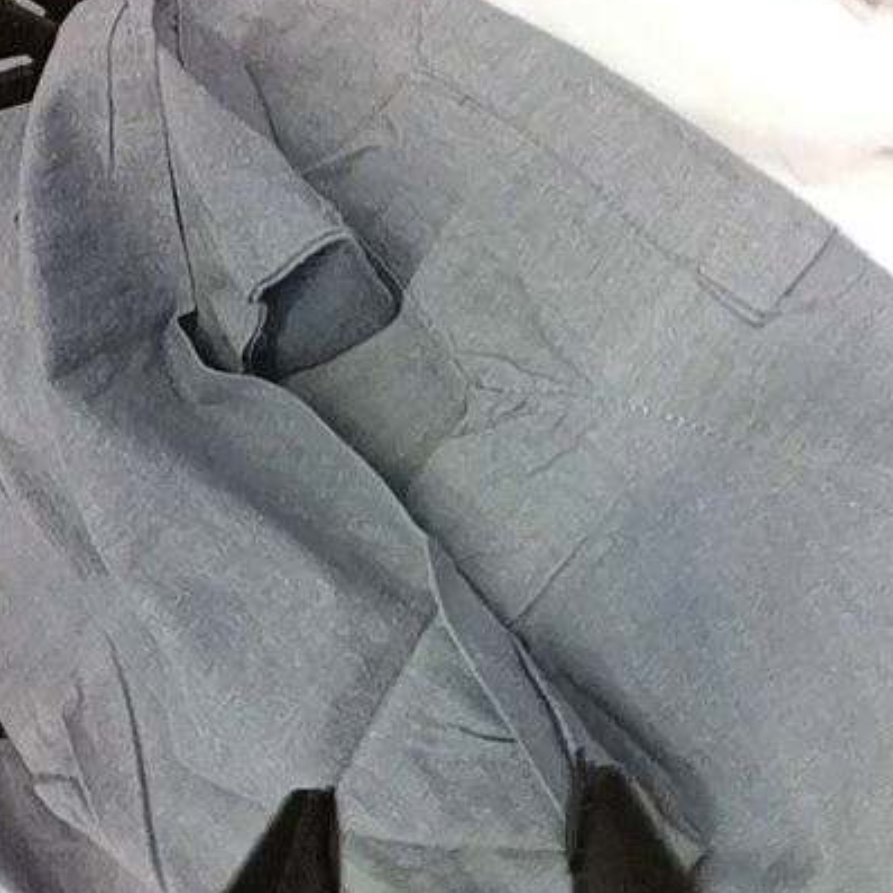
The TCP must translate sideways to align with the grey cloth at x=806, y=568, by 9.1 cm to the right.
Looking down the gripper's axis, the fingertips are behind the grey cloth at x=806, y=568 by 7.5 cm.
